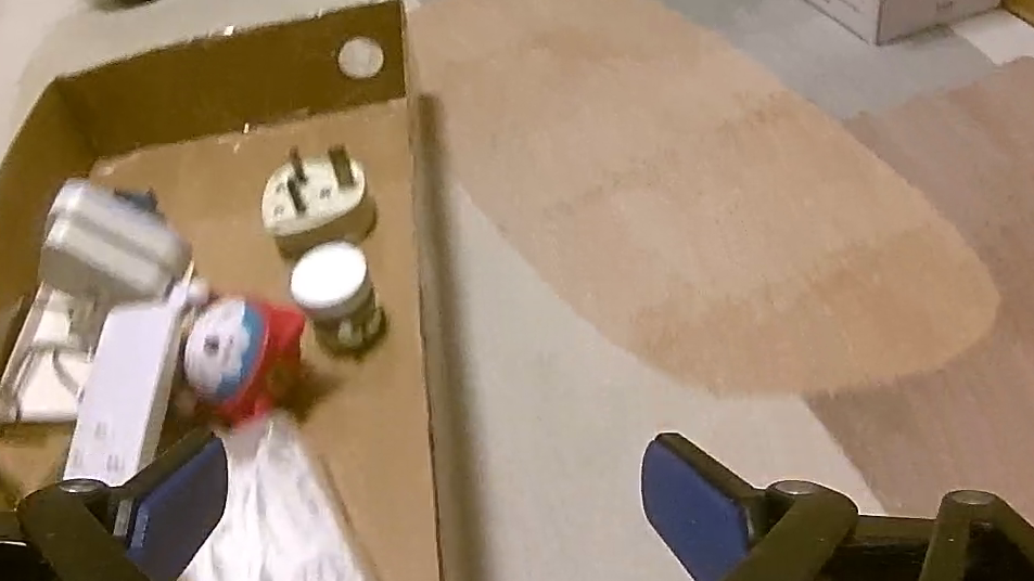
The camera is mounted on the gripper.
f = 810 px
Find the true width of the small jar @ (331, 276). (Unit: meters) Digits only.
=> 0.029
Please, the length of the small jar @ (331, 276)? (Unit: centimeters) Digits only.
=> 4.6
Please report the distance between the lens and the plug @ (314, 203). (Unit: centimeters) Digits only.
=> 37.0
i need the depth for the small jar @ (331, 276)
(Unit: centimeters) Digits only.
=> 31.6
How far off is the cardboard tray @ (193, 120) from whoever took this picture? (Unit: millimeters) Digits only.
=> 457
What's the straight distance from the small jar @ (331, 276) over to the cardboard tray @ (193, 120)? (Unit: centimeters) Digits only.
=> 19.4
